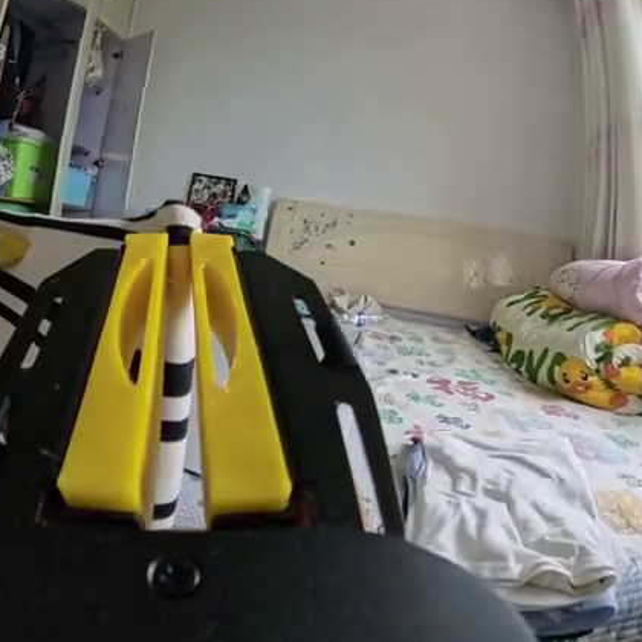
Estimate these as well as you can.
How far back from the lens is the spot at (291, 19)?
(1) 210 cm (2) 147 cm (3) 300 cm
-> (3)
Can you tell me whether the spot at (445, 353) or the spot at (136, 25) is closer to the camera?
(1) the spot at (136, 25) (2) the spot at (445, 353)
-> (2)
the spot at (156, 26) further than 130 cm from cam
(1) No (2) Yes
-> (2)
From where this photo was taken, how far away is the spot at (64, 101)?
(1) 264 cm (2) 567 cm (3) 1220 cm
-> (1)
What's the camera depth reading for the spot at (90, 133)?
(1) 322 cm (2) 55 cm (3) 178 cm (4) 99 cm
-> (1)
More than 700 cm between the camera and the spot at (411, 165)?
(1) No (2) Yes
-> (1)
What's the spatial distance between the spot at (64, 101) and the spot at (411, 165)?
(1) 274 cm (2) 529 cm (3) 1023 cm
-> (1)
